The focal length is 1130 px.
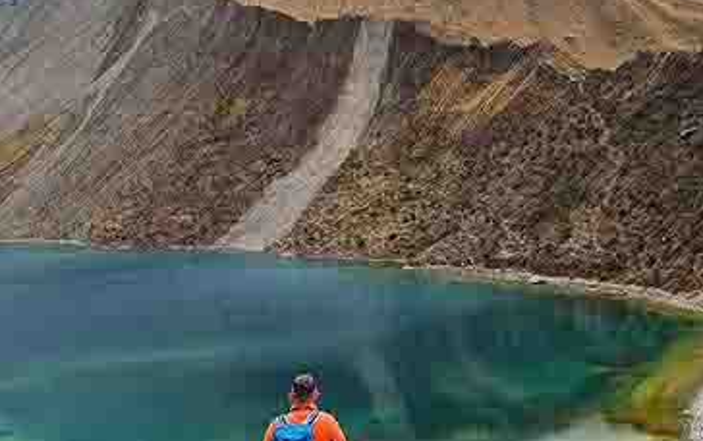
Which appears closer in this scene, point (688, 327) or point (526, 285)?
point (688, 327)

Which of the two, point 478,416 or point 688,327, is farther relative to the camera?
point 688,327

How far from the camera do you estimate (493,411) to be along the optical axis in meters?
42.5

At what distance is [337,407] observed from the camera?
143 feet

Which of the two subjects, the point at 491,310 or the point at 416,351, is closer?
the point at 416,351

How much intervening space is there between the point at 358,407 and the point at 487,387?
20.4ft

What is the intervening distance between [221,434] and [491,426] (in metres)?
9.71

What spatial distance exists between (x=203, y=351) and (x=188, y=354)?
1.05m

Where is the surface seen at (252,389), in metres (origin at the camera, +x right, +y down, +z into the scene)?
(-4.16, 7.09, 47.02)

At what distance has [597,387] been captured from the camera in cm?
4552

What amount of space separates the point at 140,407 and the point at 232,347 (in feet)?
40.6

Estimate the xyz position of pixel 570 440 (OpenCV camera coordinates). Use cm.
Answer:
(749, 750, 3813)

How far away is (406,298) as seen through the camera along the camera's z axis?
2855 inches

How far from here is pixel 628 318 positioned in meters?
61.5

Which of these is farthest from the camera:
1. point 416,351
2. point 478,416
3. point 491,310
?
point 491,310

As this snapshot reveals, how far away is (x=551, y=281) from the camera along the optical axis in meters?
76.3

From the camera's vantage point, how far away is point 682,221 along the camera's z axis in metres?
72.8

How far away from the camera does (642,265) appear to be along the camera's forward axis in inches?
2841

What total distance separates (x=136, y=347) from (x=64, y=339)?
18.7 feet

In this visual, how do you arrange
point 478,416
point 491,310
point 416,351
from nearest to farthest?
point 478,416 < point 416,351 < point 491,310

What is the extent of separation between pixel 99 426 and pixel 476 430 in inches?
561

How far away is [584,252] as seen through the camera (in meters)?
77.7

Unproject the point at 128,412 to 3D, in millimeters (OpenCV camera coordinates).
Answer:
(-8805, 7607, 44385)
